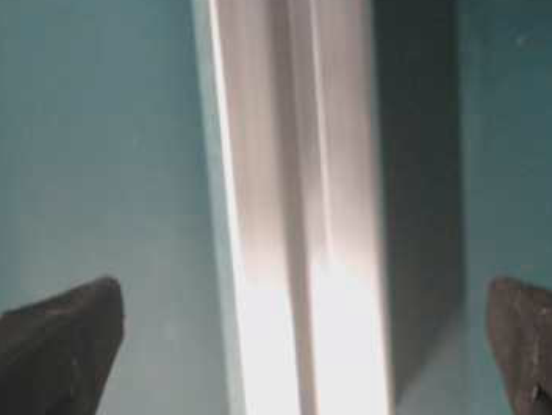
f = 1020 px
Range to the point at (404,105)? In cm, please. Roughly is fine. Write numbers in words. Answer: twenty-five centimetres
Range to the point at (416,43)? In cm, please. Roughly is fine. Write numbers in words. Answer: twenty-four centimetres
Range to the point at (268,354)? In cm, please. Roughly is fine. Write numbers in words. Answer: twenty-one centimetres
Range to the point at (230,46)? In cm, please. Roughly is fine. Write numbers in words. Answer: nineteen centimetres
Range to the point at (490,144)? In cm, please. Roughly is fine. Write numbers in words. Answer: twenty-five centimetres
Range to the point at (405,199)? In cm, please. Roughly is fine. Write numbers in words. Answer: twenty-five centimetres
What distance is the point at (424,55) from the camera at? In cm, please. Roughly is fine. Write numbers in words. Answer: twenty-four centimetres
